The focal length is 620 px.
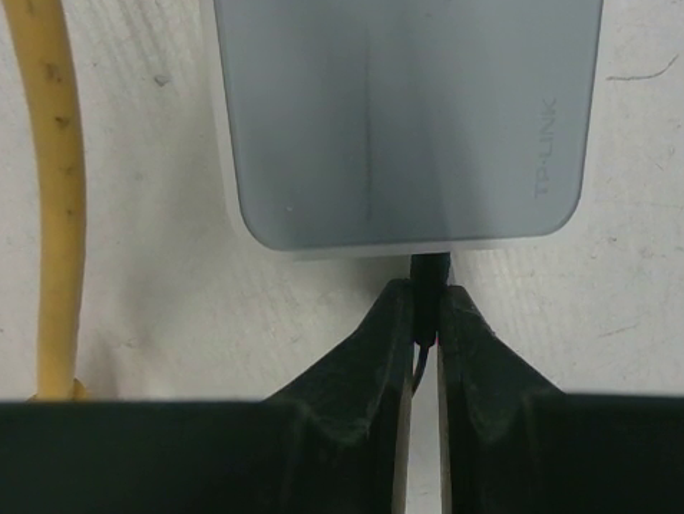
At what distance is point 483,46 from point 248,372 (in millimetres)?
99

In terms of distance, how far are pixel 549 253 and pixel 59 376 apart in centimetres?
10.6

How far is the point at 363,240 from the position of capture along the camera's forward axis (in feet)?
0.392

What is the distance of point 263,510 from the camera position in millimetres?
37

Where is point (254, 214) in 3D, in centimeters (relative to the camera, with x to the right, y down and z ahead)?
(-1.5, -0.8, 11.7)

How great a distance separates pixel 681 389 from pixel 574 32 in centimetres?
11.8

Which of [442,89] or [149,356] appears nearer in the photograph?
[442,89]

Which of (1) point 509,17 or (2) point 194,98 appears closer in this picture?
(1) point 509,17

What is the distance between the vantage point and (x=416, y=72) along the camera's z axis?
0.344ft

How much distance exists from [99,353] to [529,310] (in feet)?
0.342

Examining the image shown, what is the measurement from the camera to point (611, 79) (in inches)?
4.99

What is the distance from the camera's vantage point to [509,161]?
0.112m

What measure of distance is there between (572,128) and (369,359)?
0.184 feet

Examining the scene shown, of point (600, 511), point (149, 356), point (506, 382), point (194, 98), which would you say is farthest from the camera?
point (149, 356)

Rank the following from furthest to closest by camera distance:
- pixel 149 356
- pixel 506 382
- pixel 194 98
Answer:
pixel 149 356
pixel 194 98
pixel 506 382

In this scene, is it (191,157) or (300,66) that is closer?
(300,66)

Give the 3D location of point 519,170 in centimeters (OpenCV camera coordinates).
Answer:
(3.3, -1.6, 11.3)

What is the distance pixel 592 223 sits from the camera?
0.143m

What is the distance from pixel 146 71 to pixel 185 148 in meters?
0.017

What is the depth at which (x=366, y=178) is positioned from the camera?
114 mm

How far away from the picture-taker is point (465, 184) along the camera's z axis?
11.4 cm

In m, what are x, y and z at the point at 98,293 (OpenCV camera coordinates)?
(-0.054, 0.008, 0.149)

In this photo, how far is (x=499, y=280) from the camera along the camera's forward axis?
0.150m
